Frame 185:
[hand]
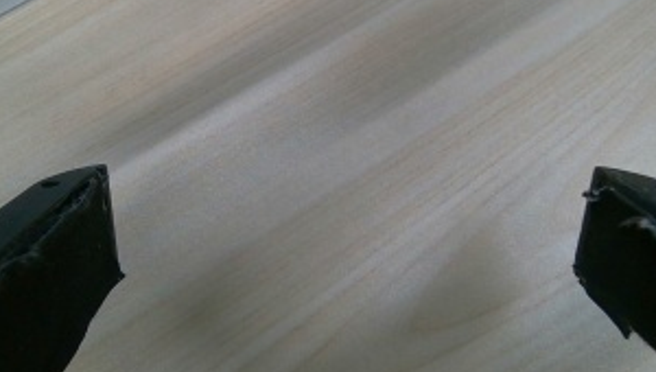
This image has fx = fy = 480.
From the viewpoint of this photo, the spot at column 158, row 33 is 13 cm away.
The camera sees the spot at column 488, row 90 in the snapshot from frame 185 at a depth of 13 cm.
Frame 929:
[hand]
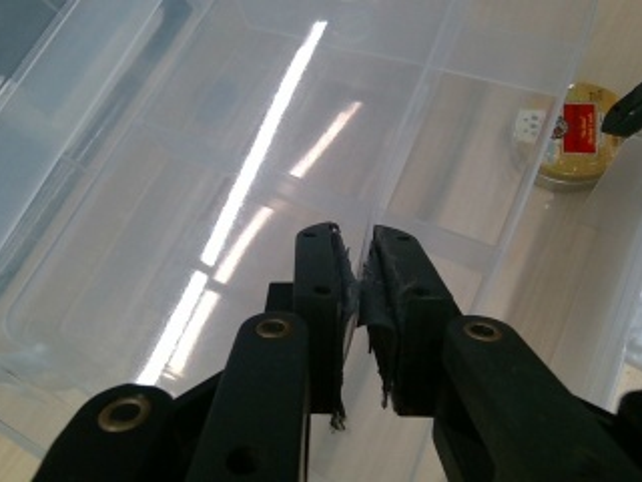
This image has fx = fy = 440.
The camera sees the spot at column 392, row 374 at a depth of 8 cm.
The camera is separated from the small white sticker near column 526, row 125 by 31 cm.
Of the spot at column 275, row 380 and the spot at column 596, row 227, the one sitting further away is the spot at column 596, row 227.
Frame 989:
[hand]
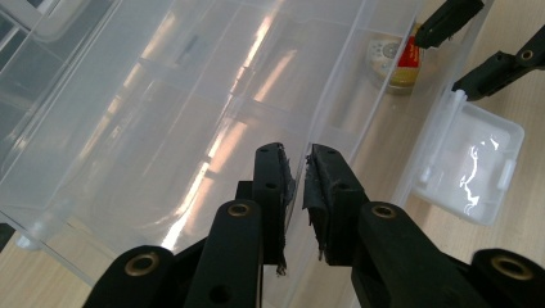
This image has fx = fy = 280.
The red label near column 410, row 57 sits 26 cm from the camera.
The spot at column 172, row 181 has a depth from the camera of 29 cm.
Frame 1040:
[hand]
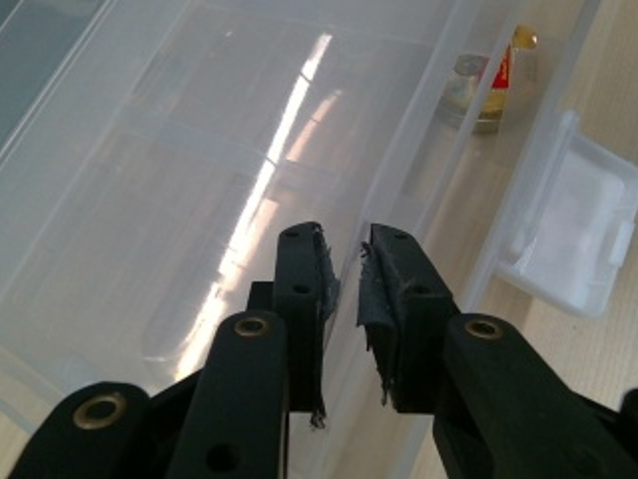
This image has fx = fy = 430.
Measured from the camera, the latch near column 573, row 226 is 18 cm away.
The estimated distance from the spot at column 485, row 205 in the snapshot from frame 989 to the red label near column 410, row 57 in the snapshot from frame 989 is 16 cm.
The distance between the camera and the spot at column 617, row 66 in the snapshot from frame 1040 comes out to 28 cm.
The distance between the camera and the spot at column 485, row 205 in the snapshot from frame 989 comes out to 17 cm.
